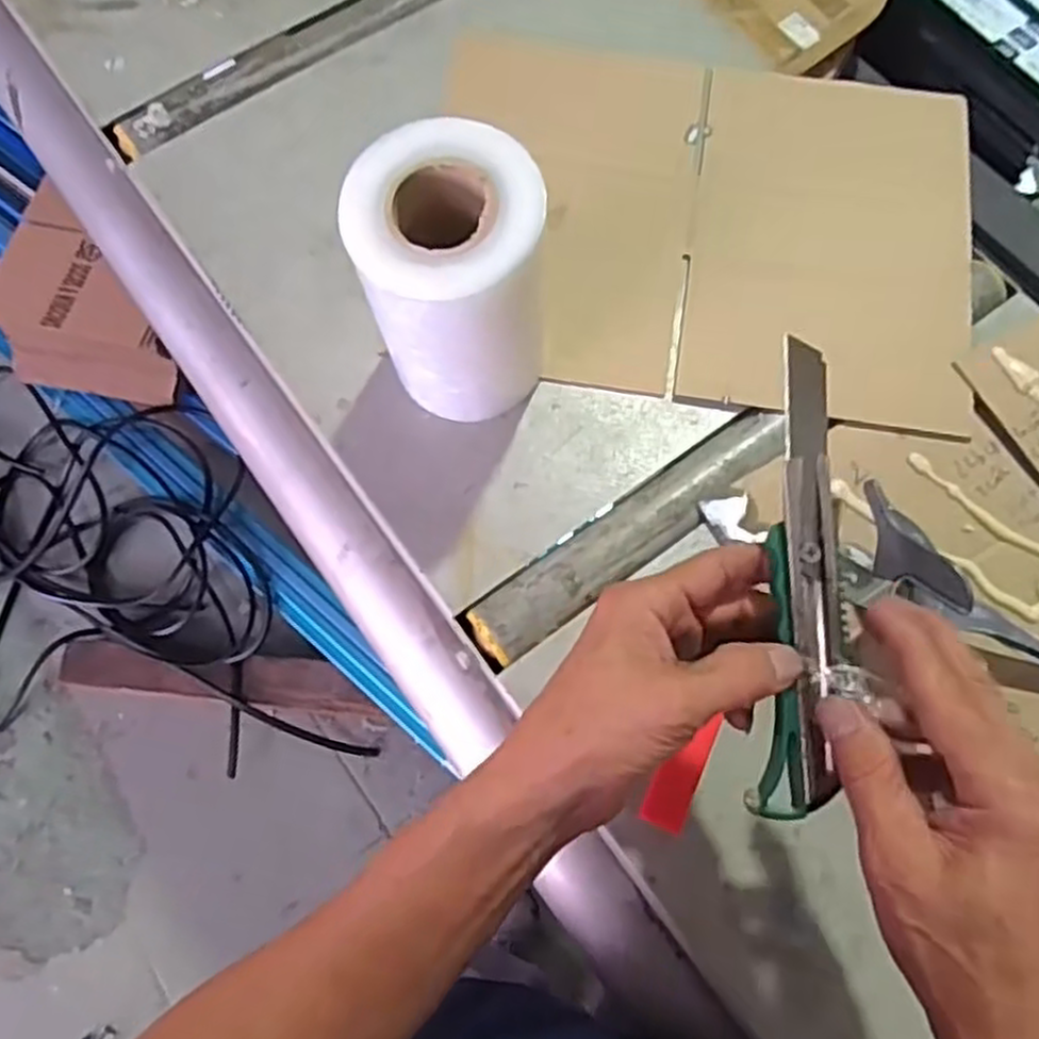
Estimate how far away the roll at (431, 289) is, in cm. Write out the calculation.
Opposite edges: (447, 117), (447, 420)
Physical size parallel to the image plane ≈ 17.5 cm
Size in pixels = 420 − 117 = 303 px
Focal length ≈ 840 px
Distance from the camera = focal length × physical size / size in pixels = 840 × 17.5 / 303 = 48.5 cm
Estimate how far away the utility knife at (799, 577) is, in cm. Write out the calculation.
Opposite edges: (817, 348), (780, 822)
Physical size parallel to the image plane ≈ 19.7 cm
Size in pixels = √((817 − 780)² + (822 − 348)²) = 475 px
Distance from the camera = focal length × physical size / size in pixels = 840 × 19.7 / 475 = 34.8 cm
